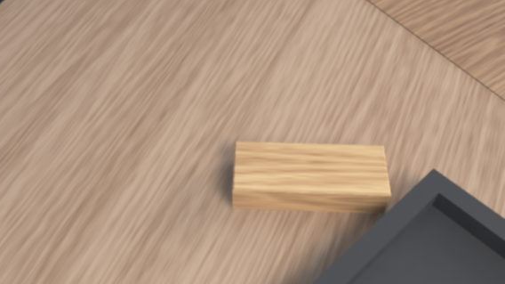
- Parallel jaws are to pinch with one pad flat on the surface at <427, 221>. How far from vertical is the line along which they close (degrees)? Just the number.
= 0
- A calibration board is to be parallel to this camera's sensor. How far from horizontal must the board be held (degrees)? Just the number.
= 38
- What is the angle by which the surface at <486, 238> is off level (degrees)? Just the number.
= 90
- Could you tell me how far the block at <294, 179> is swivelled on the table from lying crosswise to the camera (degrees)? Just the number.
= 1
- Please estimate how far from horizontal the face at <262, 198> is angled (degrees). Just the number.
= 90
